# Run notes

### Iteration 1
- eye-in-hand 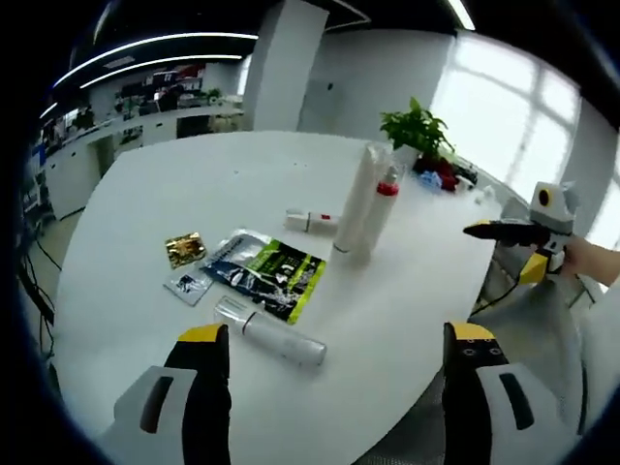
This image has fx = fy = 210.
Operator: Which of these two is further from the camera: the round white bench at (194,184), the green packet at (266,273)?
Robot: round white bench
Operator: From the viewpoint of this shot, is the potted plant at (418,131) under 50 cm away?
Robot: no
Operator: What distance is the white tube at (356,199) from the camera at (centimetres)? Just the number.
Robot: 24.3

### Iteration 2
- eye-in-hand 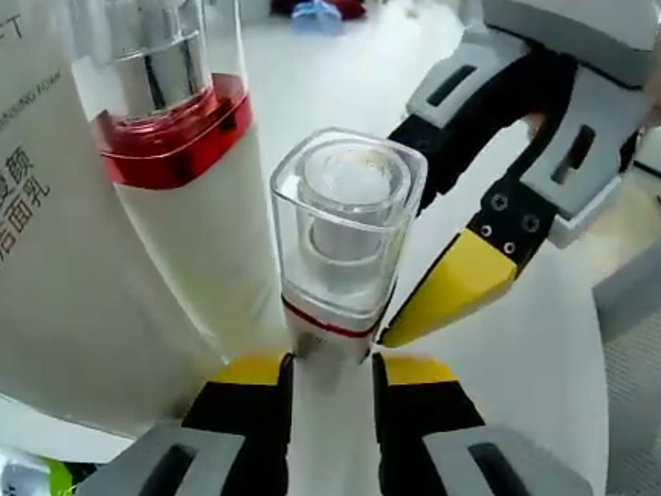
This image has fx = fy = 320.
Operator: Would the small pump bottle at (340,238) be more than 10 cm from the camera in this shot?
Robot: no
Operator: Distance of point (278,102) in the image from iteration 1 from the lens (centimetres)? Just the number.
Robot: 222.1
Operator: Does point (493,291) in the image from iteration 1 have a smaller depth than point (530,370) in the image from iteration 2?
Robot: no
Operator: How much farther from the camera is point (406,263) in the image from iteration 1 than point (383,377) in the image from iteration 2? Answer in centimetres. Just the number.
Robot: 26.3
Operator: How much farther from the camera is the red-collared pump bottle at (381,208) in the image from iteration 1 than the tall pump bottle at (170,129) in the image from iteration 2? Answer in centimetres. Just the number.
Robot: 22.6
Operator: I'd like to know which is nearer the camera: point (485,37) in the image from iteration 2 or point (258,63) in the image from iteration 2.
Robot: point (485,37) in the image from iteration 2
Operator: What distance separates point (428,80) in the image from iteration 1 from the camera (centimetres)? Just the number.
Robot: 165.2
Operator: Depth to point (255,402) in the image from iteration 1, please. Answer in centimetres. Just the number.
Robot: 13.7
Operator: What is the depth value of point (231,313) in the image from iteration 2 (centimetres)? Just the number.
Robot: 10.2
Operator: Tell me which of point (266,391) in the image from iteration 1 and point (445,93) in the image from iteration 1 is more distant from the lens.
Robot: point (445,93) in the image from iteration 1
